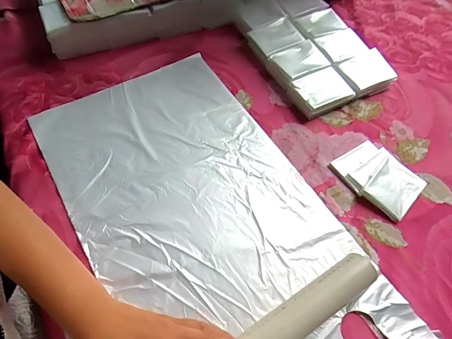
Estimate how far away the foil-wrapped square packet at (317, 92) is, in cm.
48.6
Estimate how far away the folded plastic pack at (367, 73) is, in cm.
50.4
